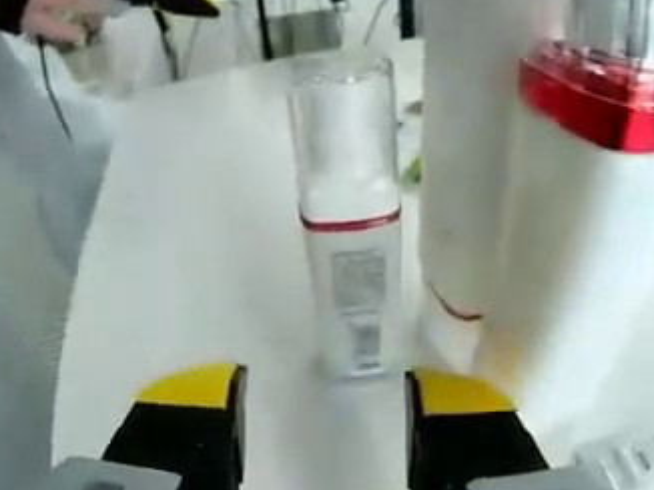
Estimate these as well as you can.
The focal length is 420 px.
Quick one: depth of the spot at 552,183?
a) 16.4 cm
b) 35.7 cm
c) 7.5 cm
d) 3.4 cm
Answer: c) 7.5 cm
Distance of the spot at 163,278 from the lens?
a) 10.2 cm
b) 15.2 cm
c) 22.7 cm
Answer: c) 22.7 cm
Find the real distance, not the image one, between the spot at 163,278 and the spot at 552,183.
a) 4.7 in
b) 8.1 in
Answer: b) 8.1 in
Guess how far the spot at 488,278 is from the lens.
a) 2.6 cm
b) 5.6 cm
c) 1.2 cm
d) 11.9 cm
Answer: d) 11.9 cm
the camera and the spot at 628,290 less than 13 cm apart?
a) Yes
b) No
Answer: a) Yes
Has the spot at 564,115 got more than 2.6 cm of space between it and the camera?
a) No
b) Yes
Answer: b) Yes
